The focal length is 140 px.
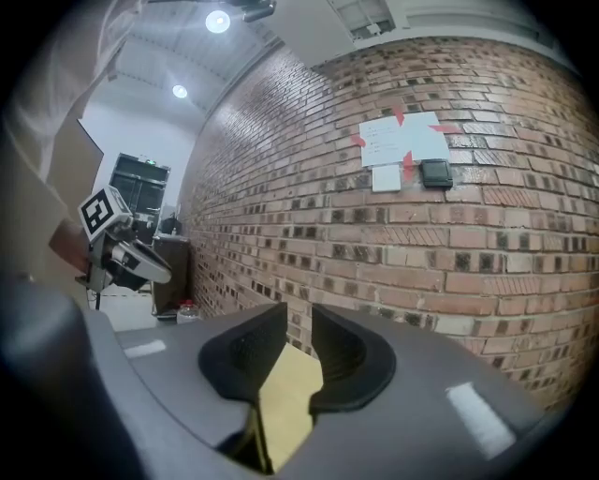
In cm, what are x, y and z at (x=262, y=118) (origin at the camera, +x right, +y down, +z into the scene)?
(-31.0, -96.0, 95.0)

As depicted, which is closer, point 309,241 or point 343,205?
point 343,205

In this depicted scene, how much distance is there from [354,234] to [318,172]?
0.996 ft

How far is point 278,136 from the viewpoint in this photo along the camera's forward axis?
0.77m

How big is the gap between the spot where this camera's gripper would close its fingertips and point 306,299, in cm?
46.2

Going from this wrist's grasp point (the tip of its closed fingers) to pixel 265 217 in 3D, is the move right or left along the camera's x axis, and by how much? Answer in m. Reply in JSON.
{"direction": "left", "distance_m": 0.177}

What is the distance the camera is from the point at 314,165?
578 mm

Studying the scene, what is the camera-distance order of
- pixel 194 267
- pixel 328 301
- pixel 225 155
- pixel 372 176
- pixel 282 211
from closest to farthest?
pixel 372 176
pixel 328 301
pixel 282 211
pixel 225 155
pixel 194 267

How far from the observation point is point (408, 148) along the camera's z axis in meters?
0.35

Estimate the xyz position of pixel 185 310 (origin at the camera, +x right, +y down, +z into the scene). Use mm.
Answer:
(-1085, 720, 1026)

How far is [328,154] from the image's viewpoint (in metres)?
0.54

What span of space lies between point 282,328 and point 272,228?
60.9 centimetres

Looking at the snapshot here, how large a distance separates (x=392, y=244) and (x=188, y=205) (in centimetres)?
303.1

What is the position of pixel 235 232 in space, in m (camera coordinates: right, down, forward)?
(-0.440, -0.020, 0.909)

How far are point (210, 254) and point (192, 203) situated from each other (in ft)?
4.70

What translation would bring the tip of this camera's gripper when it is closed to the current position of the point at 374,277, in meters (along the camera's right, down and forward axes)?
(0.234, 0.075, 0.283)

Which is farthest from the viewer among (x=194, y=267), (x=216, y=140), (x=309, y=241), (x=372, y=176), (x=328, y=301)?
(x=216, y=140)

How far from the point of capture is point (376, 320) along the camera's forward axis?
7.3cm

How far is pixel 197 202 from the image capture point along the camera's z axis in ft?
5.76

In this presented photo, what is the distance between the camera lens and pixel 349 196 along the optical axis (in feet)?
1.54

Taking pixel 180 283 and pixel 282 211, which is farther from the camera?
pixel 180 283

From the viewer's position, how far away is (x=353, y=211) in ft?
1.49

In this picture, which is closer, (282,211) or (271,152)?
(282,211)

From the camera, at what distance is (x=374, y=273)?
391mm

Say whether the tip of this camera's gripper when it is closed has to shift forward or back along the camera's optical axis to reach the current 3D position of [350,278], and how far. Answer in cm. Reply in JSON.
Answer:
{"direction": "forward", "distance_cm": 32.7}

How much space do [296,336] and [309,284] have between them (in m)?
0.25

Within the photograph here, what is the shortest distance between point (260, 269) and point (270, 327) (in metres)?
0.66
